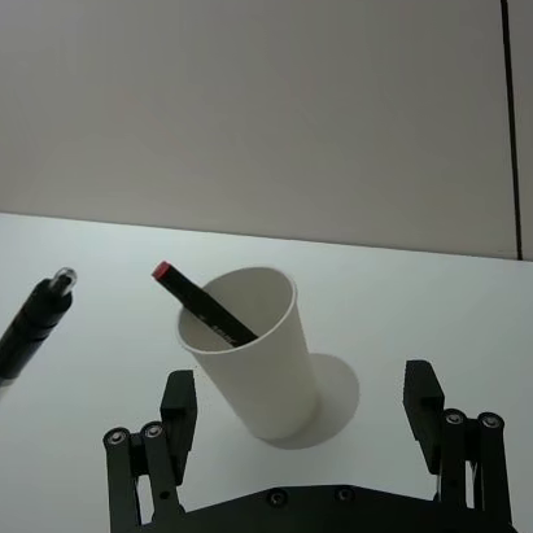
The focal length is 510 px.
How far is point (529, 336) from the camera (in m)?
0.411
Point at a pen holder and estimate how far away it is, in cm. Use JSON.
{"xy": [266, 380], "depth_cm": 33.8}
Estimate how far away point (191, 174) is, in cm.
63.3
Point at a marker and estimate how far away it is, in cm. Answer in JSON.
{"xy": [196, 301], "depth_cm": 36.3}
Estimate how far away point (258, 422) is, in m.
0.372
